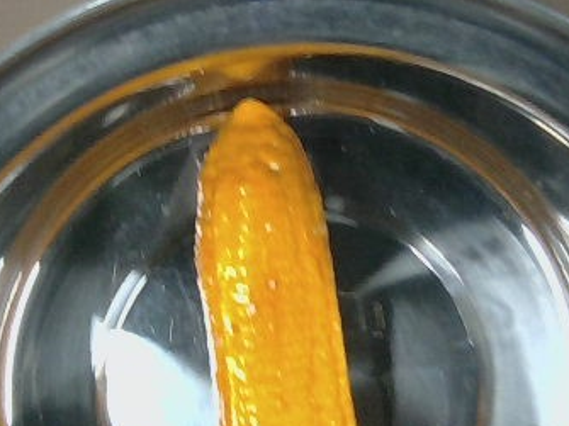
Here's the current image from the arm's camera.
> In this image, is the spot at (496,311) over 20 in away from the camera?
No.
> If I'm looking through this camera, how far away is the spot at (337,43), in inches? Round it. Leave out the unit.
7
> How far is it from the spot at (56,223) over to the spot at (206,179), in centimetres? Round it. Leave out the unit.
5
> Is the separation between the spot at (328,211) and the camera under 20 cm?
No.
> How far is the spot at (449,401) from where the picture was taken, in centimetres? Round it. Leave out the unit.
27
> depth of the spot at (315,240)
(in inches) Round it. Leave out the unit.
9
